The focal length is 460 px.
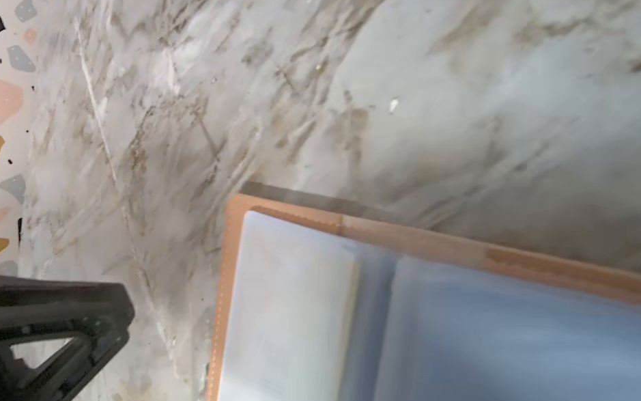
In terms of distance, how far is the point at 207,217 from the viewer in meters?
0.215

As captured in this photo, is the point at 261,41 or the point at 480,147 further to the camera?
the point at 261,41

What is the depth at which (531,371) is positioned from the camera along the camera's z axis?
0.112 metres

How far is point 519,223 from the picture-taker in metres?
0.126

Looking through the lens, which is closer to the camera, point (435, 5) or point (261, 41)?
point (435, 5)

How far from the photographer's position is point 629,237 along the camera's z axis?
11.2 cm

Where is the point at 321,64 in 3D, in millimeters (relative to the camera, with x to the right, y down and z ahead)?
(-2, -45, 174)

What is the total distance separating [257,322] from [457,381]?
0.235 feet

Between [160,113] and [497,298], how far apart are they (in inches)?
8.00

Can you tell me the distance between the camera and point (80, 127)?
35.5 cm

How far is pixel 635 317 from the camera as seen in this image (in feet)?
0.338

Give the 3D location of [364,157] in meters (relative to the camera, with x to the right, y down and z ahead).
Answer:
(0.012, -0.013, 0.157)

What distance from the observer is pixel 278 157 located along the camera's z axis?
184 millimetres

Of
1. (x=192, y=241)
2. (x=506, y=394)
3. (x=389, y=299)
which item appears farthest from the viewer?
(x=192, y=241)

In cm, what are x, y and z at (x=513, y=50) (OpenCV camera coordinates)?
(4.4, -3.4, 13.1)

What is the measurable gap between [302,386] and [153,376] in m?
0.127

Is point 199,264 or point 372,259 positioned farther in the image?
point 199,264

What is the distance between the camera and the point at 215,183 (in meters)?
0.213

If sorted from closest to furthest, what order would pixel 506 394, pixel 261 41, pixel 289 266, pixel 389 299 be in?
pixel 506 394, pixel 389 299, pixel 289 266, pixel 261 41

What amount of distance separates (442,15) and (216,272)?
0.418 ft

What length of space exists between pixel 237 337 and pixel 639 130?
0.127m

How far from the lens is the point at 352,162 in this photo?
16.0 centimetres
